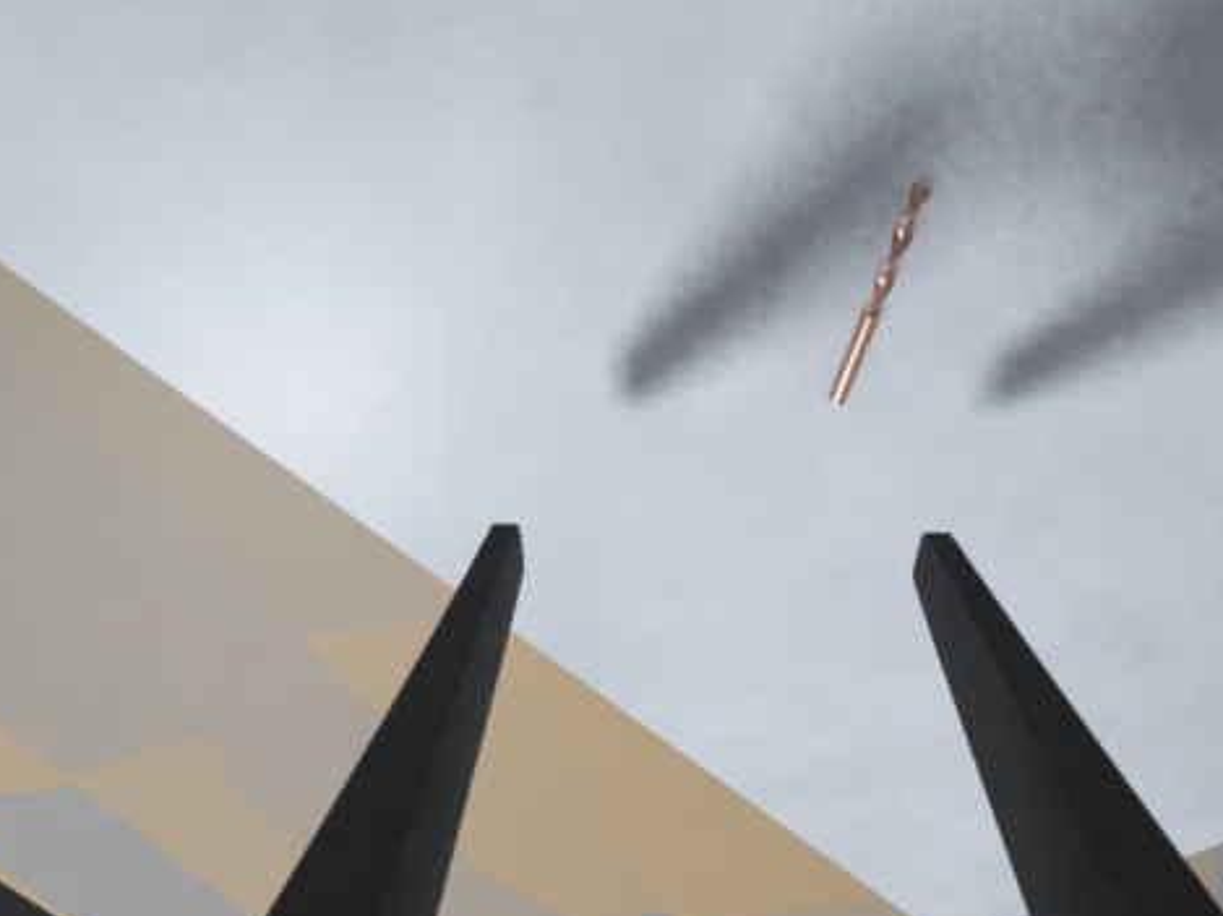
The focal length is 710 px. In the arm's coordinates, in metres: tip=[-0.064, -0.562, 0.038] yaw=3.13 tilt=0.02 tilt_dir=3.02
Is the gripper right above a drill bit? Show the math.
Drill bit: at (880, 293)
Where the gripper would land: (710, 447)
Gap right in the image ≈ 0.036 m
Gap up in the image ≈ 0.043 m
Image right, in the arm's axes = (cos(yaw), sin(yaw)) = (cos(3.13), sin(3.13)) = (-1.000, 0.012)
Image up, in the arm's axes = (-sin(yaw), cos(yaw)) = (-0.012, -1.000)
Move = gap right * image right + gap up * image up = 0.036 * (-1.000, 0.012) + 0.043 * (-0.012, -1.000) = (-0.037, -0.043) m
New position = tip + move = (-0.064, -0.562) + (-0.037, -0.043) = (-0.101, -0.605) m
Distance to move = sqrt((-0.037)^2 + (-0.043)^2) = 0.057 m
Lined up (within 0.02 m)? 0.057 >= 0.02, so no
